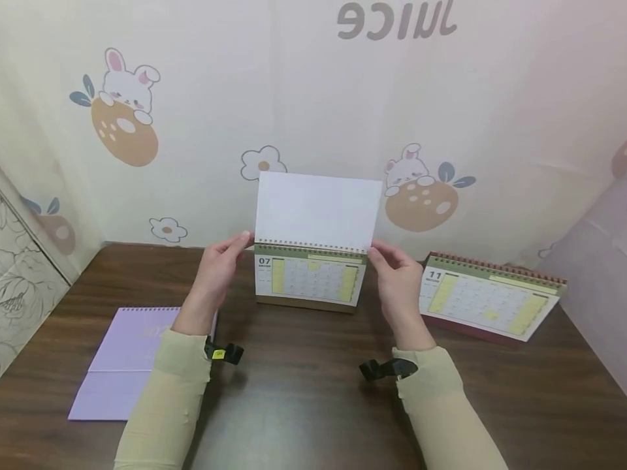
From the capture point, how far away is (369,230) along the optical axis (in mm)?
488

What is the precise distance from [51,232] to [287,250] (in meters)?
0.44

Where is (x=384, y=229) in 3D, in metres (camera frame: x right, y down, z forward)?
(0.153, -0.012, 0.680)

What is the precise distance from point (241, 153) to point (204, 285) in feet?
0.90

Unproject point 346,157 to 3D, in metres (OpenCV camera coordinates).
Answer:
(0.057, -0.152, 0.550)

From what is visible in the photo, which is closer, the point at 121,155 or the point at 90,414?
the point at 90,414

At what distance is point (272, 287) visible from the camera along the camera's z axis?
565 millimetres

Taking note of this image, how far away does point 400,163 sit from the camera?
567mm

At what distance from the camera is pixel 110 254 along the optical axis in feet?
2.20

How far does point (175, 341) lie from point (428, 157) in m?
0.51

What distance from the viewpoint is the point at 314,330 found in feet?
1.85

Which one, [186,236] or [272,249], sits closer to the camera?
[272,249]

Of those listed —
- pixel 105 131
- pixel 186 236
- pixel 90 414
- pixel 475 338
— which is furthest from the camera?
pixel 186 236

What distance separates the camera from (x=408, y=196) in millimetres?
612

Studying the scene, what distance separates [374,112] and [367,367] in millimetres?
440

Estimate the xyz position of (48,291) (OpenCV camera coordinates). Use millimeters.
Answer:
(-507, 121, 531)

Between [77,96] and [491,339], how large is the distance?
33.25 inches

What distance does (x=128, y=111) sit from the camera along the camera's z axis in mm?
459

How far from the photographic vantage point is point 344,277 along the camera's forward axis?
1.756ft

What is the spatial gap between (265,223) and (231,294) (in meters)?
0.22

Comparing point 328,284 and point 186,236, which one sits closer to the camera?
point 328,284

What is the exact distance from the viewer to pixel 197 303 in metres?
0.40

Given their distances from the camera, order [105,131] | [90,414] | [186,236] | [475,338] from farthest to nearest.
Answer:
[186,236], [475,338], [105,131], [90,414]
